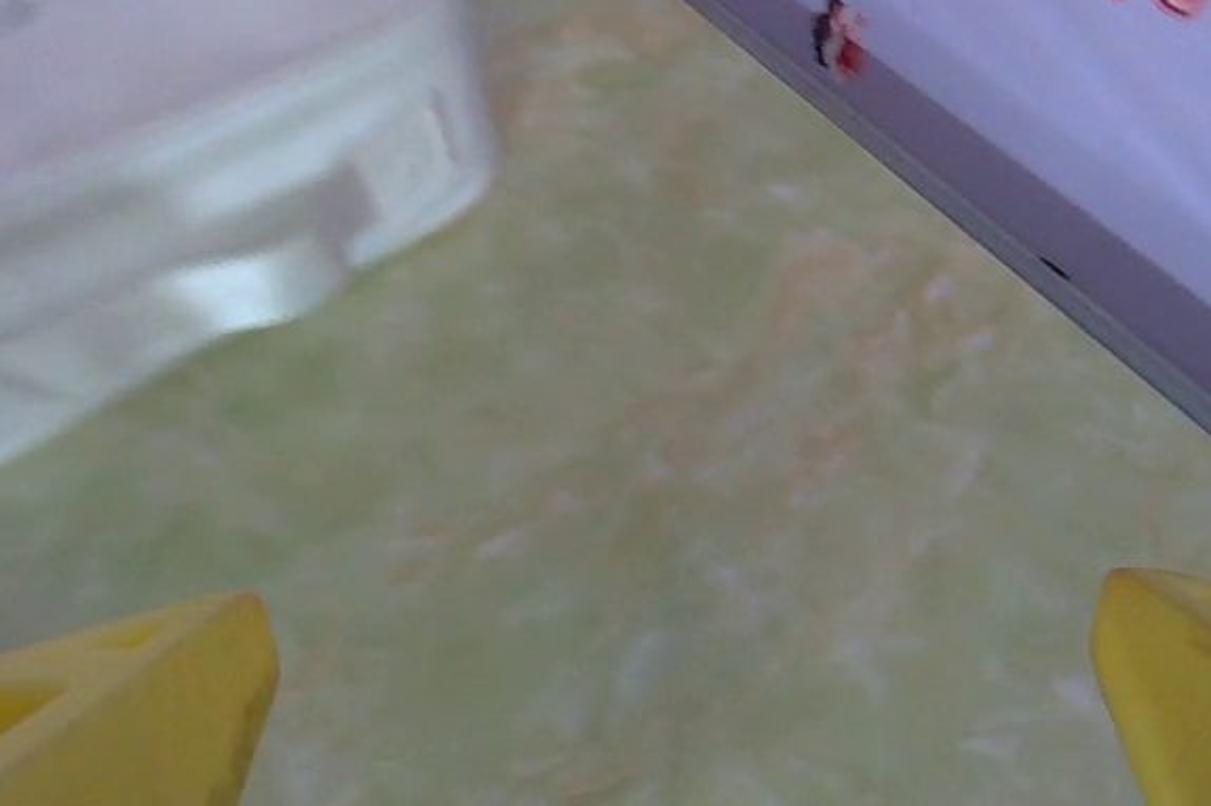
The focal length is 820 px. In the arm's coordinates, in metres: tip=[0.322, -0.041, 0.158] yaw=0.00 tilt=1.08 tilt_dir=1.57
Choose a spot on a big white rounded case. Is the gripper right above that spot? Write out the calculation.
Big white rounded case: pixel (174, 112)
Where the gripper would land: (687, 785)
Error right in the image ≈ -0.133 m
Error up in the image ≈ 0.147 m
Image right, in the arm's axes = (cos(yaw), sin(yaw)) = (cos(0.00), sin(0.00)) = (1.000, 0.000)
Image up, in the arm's axes = (-sin(yaw), cos(yaw)) = (0.000, 1.000)
Move = error right · image right + error up · image up = -0.133 · (1.000, 0.000) + 0.147 · (0.000, 1.000) = (-0.133, 0.147) m
Target = tip + move = (0.322, -0.041) + (-0.133, 0.147) = (0.189, 0.106) m
Length of the move = √((-0.133)² + 0.147²) = 0.198 m
Lined up (within 0.02 m)? 0.198 ≥ 0.02, so no
